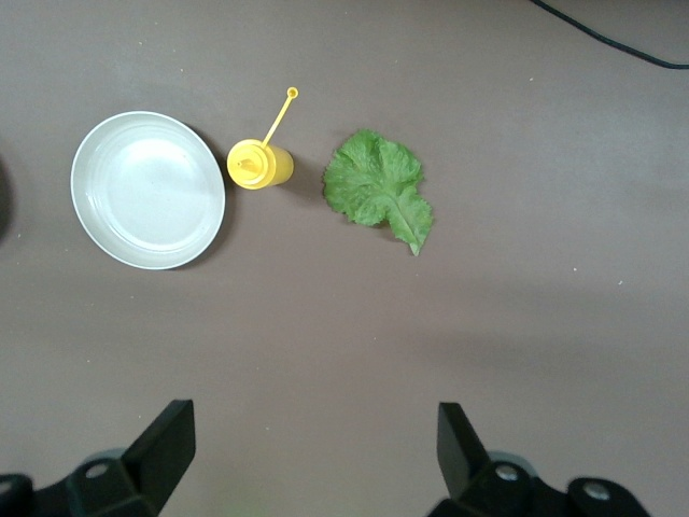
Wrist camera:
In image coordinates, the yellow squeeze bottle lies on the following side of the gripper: left.
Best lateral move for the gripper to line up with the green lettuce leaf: right.
